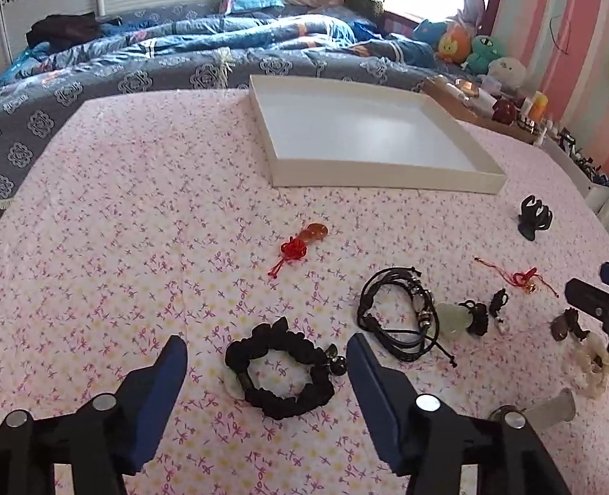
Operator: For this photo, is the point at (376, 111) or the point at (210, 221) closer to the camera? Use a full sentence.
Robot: Depth-wise, of the point at (376, 111) and the point at (210, 221), the nearer is the point at (210, 221).
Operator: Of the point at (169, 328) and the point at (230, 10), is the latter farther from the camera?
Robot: yes
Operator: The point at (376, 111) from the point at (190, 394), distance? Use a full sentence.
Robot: distance from the point at (376, 111) to the point at (190, 394) is roughly 47.6 centimetres
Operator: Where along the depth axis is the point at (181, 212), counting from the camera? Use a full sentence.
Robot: The picture puts the point at (181, 212) at a depth of 26.8 centimetres.
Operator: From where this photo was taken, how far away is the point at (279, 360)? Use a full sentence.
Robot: Looking through the camera, the point at (279, 360) is about 19.9 centimetres away.
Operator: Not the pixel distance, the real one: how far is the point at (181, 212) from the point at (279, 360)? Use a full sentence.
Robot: A straight line from the point at (181, 212) to the point at (279, 360) would be 15.8 centimetres long.
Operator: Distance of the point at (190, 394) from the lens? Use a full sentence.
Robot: From the lens, the point at (190, 394) is about 17.2 centimetres away.
